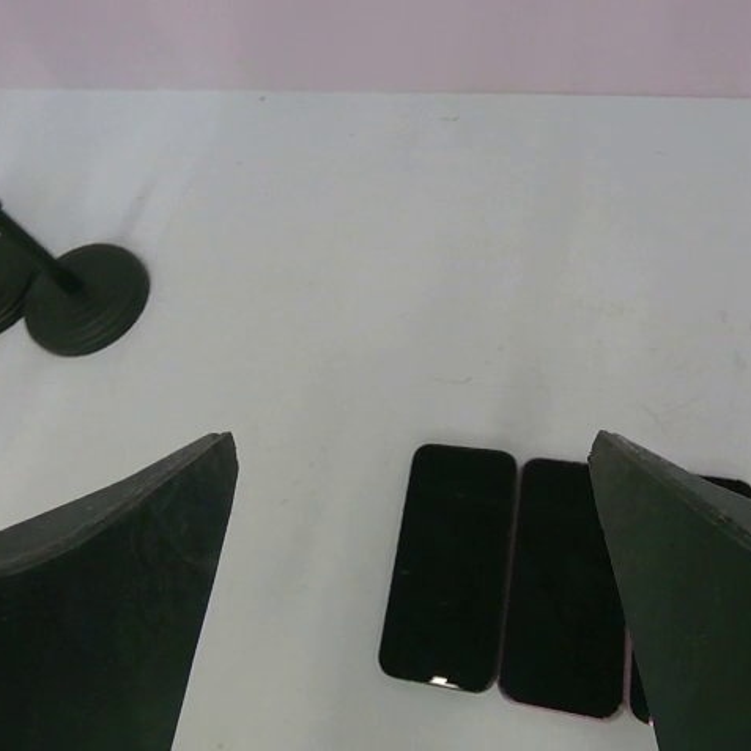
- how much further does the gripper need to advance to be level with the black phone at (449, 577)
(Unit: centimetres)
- 6.3 cm
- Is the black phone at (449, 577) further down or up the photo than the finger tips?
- down
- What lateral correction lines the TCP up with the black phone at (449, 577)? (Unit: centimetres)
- right by 2.2 cm
